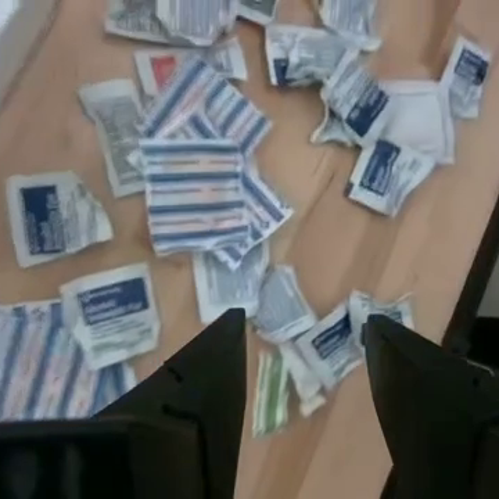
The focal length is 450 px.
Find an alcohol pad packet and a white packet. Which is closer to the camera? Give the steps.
Alcohol pad packet: at (392, 168), depth ≈ 30.6 cm
White packet: at (60, 222), depth ≈ 24.2 cm
Compare the depths: 24.2 < 30.6
Answer: white packet
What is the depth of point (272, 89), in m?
0.282
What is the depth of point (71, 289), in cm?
24.4
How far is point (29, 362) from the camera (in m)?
0.237
